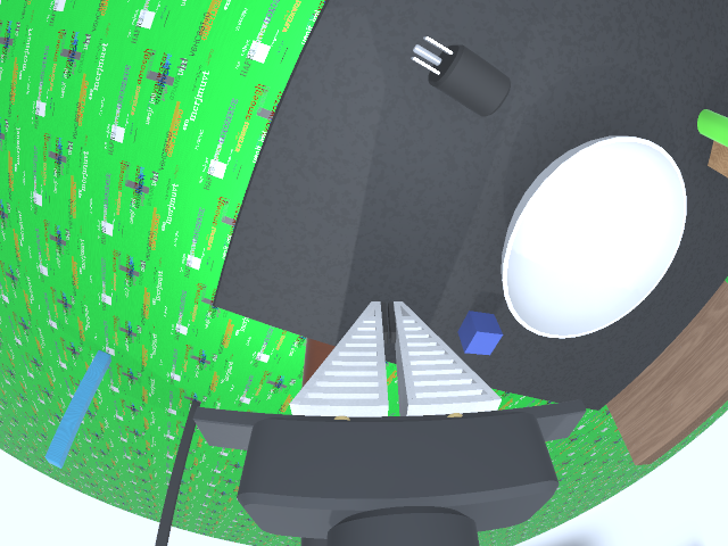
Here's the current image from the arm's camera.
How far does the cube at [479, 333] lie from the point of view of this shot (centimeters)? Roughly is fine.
27 centimeters
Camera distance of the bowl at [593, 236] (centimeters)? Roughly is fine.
24 centimeters
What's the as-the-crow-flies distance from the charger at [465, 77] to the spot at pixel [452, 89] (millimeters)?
9 millimeters
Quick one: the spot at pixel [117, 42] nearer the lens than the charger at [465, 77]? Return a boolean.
false
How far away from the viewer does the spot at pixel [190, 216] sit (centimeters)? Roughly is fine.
88 centimeters
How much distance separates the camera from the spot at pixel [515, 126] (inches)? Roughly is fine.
8 inches
